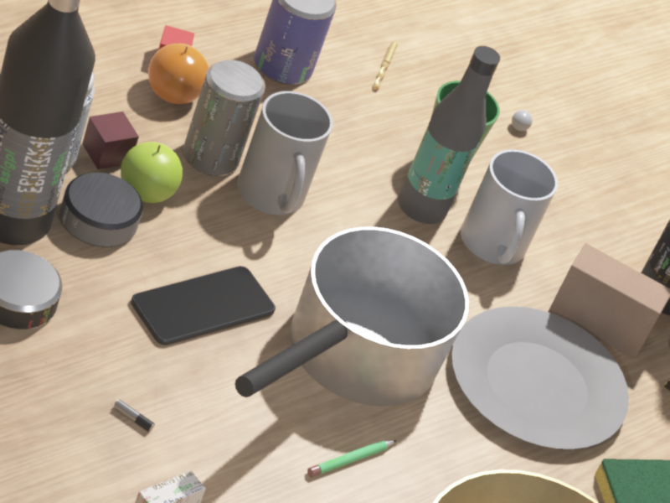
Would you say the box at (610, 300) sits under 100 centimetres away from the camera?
no

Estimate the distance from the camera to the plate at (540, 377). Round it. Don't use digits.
two hundred thirty-six centimetres

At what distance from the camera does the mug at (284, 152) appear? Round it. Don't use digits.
two hundred thirty-six centimetres

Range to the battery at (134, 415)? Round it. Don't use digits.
two hundred fifteen centimetres

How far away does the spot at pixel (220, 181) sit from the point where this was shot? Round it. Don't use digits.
two hundred forty-four centimetres

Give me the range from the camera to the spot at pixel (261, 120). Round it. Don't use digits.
two hundred thirty-seven centimetres

